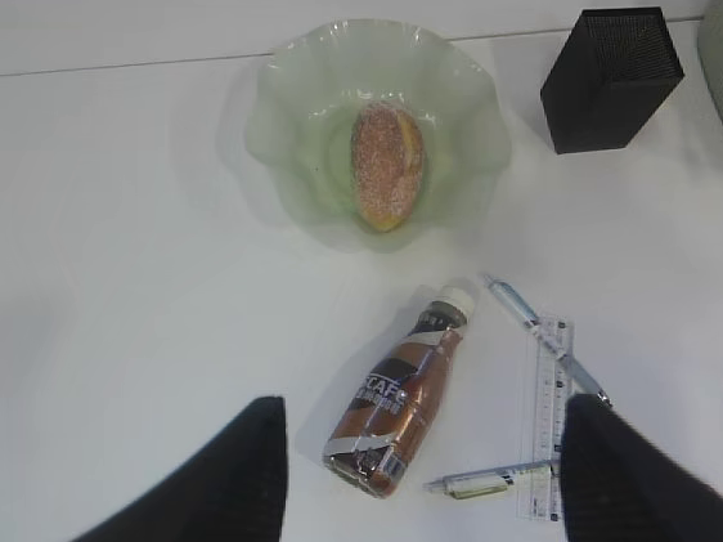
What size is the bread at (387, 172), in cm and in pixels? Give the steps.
Physical span ≈ 10.7 cm
Edge pixels: (387, 103), (387, 231)
Span in the image = 231 - 103 = 128 px
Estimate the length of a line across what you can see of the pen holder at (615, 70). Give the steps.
Physical span ≈ 12.5 cm
Edge pixels: (545, 84), (682, 72)
Span in the image = sqrt((682 - 545)^2 + (84 - 72)^2) = 138 px
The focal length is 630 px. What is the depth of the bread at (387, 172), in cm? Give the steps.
Depth = focal length * physical span / span in the image = 630 * 10.7 / 128 = 52.7 cm
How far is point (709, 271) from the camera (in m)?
0.58
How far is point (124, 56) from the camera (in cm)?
57.9
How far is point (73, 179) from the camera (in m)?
0.53
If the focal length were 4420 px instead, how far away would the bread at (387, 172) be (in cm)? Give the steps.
Depth = focal length * physical span / span in the image = 4420 * 10.7 / 128 = 369.5 cm
